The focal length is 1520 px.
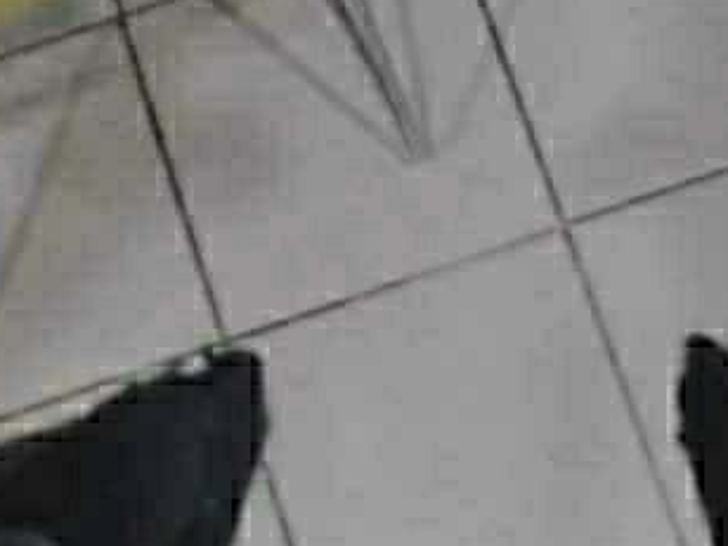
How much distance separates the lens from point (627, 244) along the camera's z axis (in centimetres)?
111.2

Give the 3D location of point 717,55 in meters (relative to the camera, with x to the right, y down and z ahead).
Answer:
(0.262, -0.163, 1.127)

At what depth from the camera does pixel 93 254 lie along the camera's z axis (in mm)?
1151

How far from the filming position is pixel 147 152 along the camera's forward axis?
115.8cm

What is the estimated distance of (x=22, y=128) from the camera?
1.17 meters

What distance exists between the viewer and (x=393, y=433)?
1.11 metres

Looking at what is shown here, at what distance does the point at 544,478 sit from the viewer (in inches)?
42.96

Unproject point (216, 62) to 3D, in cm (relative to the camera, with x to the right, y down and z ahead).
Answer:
(-10.9, -15.7, 116.4)

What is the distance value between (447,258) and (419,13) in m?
0.19

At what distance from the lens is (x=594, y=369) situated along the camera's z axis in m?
1.10

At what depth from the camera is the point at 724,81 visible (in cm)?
112.4

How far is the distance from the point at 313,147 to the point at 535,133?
16.4 cm

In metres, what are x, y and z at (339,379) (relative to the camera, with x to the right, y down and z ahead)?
(-0.017, 0.077, 1.117)

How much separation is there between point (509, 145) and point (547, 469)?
0.24 metres

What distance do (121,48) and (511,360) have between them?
0.37 meters

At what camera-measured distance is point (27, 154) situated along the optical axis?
116.8 cm

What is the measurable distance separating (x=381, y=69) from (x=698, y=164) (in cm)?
24.4

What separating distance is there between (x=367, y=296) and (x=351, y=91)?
155mm
